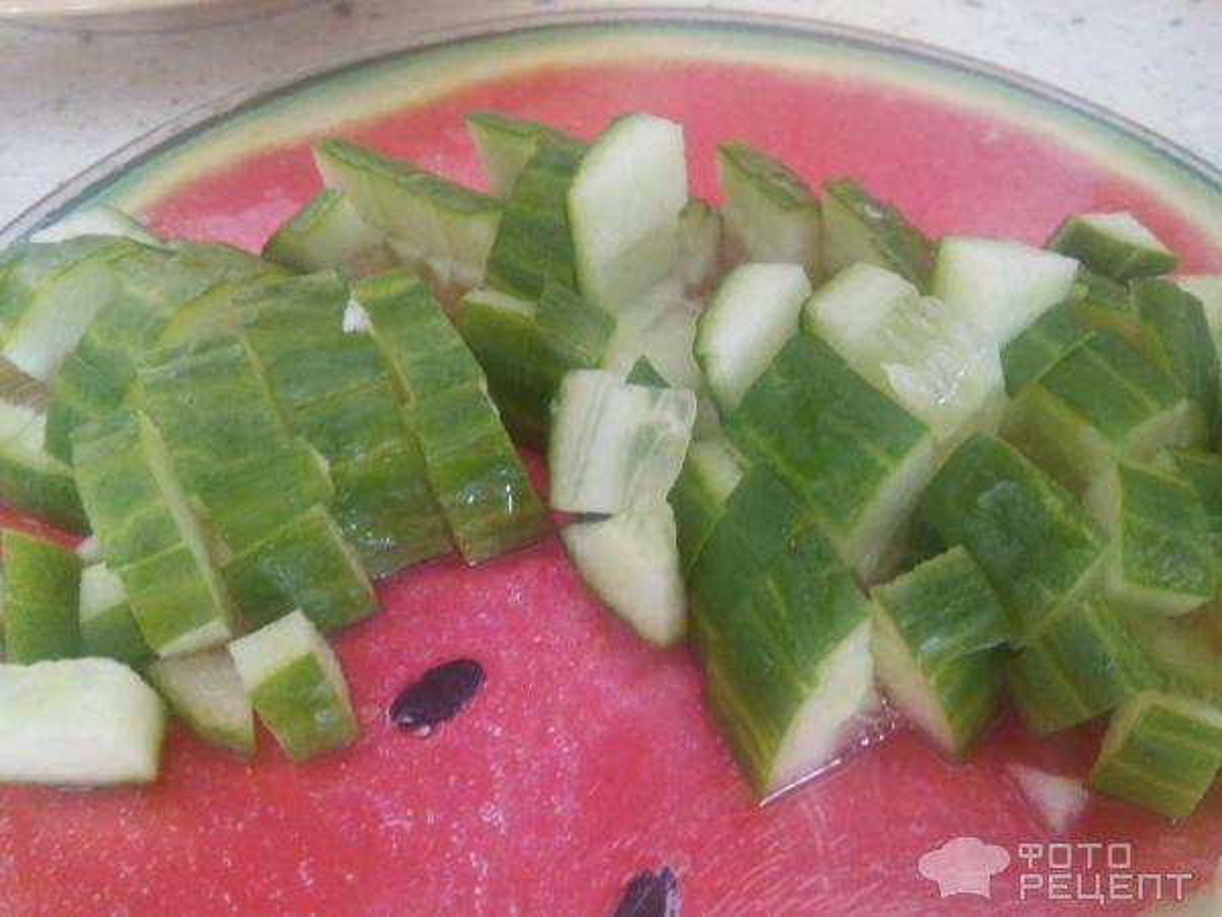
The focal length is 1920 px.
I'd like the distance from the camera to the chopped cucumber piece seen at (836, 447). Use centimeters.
22.4 centimeters
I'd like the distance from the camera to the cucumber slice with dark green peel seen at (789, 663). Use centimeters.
21.9 centimeters
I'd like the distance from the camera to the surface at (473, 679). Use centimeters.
24.1 centimeters
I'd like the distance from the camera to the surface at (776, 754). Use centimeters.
22.3 centimeters
